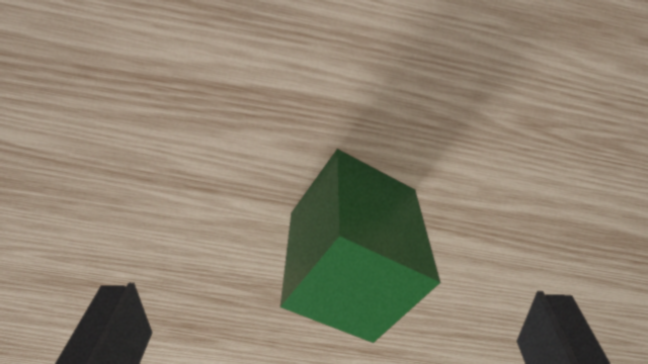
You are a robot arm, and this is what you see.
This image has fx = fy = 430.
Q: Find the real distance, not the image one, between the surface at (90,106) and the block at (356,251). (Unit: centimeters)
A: 10.5
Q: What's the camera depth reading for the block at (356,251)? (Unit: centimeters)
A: 12.3
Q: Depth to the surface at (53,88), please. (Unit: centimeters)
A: 14.7
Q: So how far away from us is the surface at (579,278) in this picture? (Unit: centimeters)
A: 19.7
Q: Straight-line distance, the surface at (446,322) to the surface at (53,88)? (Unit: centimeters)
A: 19.6
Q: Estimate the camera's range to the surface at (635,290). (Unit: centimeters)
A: 20.1
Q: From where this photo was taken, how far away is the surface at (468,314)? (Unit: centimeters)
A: 21.3
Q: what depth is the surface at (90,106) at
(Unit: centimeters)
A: 15.0
